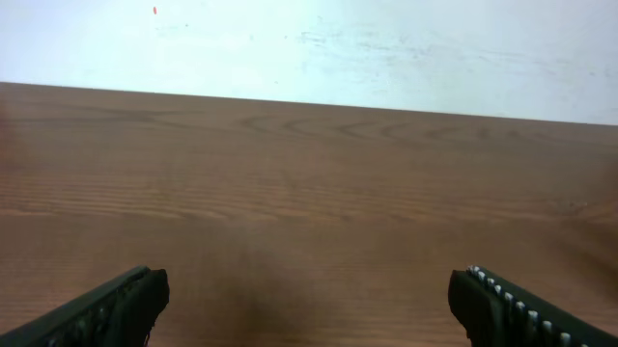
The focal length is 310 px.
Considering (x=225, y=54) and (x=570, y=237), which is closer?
(x=570, y=237)

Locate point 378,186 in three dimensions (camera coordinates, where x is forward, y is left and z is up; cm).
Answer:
(53.0, -11.2, -2.1)

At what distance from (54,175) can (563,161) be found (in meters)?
0.95

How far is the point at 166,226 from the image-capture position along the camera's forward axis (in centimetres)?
41.3

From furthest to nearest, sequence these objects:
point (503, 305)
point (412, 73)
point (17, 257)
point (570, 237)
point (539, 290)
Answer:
1. point (412, 73)
2. point (570, 237)
3. point (539, 290)
4. point (17, 257)
5. point (503, 305)

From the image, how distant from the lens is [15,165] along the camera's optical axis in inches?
18.16

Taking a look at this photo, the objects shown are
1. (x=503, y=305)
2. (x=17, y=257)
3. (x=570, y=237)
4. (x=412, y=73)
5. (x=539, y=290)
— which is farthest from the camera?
(x=412, y=73)

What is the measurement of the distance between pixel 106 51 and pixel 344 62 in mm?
474

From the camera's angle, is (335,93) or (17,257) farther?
(335,93)

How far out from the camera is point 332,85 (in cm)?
69.6

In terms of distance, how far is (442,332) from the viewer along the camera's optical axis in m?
0.35

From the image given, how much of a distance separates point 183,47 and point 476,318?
0.68 metres

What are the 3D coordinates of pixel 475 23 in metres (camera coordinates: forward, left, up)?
(0.643, -0.339, 0.311)

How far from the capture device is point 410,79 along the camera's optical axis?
2.316ft

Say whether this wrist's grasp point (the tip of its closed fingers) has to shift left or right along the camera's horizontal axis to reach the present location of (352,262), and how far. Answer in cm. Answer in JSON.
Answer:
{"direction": "right", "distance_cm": 5.5}

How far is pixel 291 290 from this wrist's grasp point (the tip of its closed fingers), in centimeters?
29.2

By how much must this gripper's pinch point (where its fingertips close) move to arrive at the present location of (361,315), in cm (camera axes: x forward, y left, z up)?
(26.0, -5.8, -12.7)

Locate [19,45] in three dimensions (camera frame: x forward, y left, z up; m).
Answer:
(0.590, 0.552, 0.243)

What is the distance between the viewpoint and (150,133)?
56.1 cm

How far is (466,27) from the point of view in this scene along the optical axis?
2.118 feet

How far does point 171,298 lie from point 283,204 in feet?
0.63

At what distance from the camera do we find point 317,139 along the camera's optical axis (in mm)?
613

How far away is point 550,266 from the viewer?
446 millimetres

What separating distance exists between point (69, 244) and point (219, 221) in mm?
177

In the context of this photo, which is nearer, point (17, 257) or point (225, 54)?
point (17, 257)

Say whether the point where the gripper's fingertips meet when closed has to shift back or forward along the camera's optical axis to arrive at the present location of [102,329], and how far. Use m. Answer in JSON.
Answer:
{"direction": "back", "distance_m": 0.030}

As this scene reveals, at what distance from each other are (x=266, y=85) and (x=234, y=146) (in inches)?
7.55
